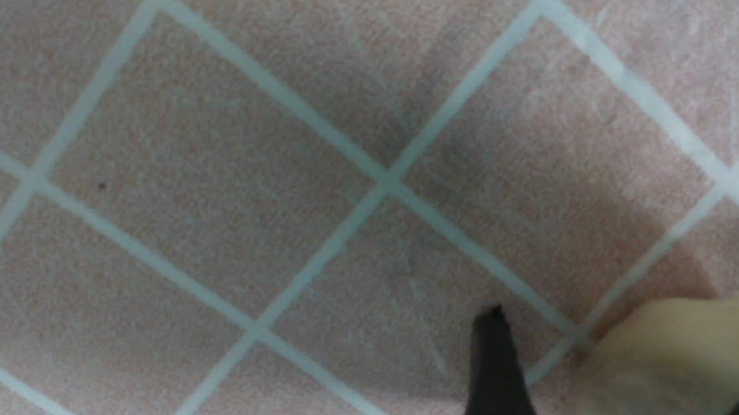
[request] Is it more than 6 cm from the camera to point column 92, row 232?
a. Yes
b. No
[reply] a
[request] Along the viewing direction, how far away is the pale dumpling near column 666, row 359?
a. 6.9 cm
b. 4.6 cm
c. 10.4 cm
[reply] c
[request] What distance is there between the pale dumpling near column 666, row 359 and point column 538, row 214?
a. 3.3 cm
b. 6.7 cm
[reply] a
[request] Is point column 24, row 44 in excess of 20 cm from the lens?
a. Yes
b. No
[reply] b
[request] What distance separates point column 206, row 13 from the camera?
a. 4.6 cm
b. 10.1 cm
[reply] b
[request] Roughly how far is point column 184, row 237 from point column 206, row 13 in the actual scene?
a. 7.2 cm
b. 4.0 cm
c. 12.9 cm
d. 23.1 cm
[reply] b
